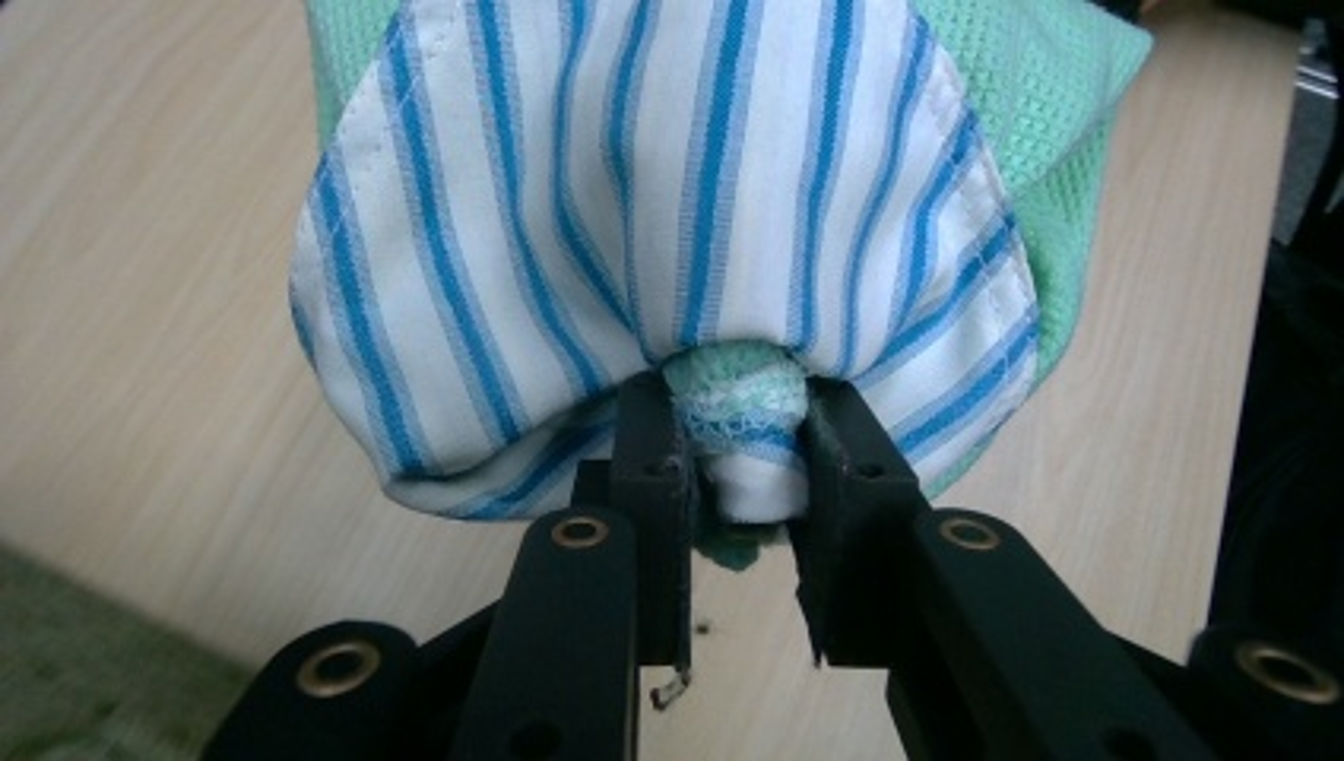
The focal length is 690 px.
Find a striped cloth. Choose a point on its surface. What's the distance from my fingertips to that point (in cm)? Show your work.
Where the fingertips would meet: at (734, 420), depth ~ 11.2 cm
Striped cloth: at (635, 182), depth ~ 8.3 cm
Forward = object depth - fingertip depth = 8.3 - 11.2 = -2.9 cm
Right of the fingertips ~ -1.5 cm
Down from the fingertips ~ -3.0 cm
Total distance = sqrt(forward**2 + right**2 + down**2) = sqrt((-2.9)**2 + (-1.5)**2 + (-3.0)**2) = 4.4 cm
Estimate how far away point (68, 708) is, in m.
0.176
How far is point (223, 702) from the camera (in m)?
0.214
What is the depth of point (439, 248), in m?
0.094
